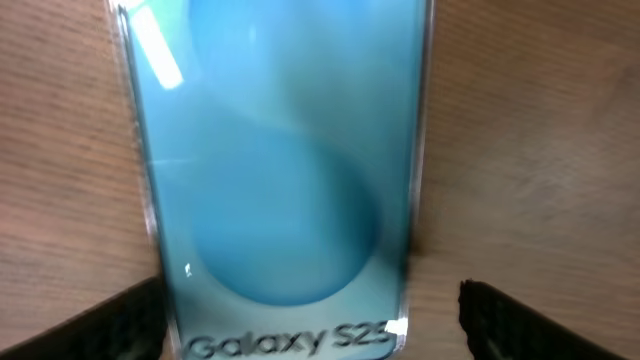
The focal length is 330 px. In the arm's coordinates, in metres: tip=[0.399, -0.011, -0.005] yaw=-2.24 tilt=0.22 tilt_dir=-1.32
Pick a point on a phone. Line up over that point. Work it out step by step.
Phone: at (276, 83)
Going straight down, the gripper lands at: (317, 295)
Gap right in the picture ≈ -0.010 m
Gap up in the picture ≈ 0.060 m
Picture right, in the arm's axes = (cos(yaw), sin(yaw)) = (cos(-2.24), sin(-2.24)) = (-0.620, -0.784)
Picture up, in the arm's axes = (-sin(yaw), cos(yaw)) = (0.784, -0.620)
Move = gap right × picture right + gap up × picture up = -0.010 × (-0.620, -0.784) + 0.060 × (0.784, -0.620) = (0.053, -0.029) m
Goal = tip + move = (0.399, -0.011) + (0.053, -0.029) = (0.452, -0.040) m
Distance to move = √(0.053² + (-0.029)²) = 0.060 m
Lined up to begin with (within 0.02 m)? 0.060 ≥ 0.02, so no
